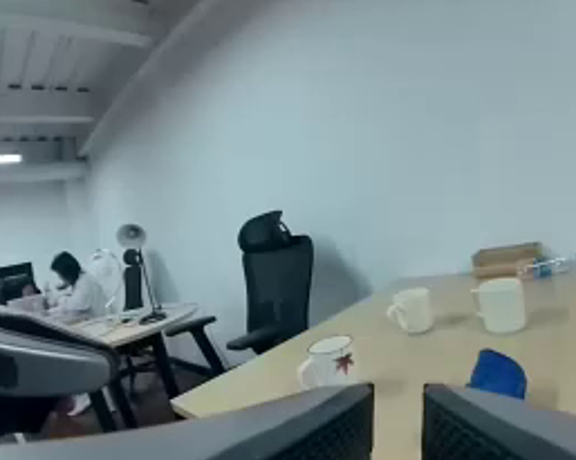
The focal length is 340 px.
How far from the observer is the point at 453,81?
1.04 metres

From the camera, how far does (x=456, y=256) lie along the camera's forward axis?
3.735ft

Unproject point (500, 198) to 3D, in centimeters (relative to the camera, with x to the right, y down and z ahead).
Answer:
(71.1, -10.9, 98.2)

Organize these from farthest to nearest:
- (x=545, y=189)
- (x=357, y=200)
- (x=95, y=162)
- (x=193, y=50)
(x=95, y=162)
(x=193, y=50)
(x=357, y=200)
(x=545, y=189)

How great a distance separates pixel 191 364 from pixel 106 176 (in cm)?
219.5

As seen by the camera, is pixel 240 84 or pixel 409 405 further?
pixel 240 84

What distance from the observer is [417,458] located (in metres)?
0.33

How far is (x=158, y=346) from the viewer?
1797 mm

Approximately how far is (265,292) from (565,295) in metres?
1.22

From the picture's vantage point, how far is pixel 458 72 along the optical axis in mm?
1020

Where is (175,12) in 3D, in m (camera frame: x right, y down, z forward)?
(-0.893, -1.527, 2.289)

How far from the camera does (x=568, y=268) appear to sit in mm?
754

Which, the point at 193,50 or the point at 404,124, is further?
the point at 193,50

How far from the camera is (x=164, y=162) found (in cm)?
264.5

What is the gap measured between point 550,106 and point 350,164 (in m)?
0.83

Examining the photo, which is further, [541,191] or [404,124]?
[404,124]

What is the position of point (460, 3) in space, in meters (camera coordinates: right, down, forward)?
(0.565, -0.835, 0.964)

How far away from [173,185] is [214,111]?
72.5 cm

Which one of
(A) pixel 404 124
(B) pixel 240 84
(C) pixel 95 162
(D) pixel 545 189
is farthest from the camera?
(C) pixel 95 162

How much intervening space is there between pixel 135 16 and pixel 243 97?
1.24 meters

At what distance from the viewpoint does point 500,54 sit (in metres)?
0.90

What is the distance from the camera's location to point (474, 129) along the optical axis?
1013 millimetres

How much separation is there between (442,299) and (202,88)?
77.33 inches
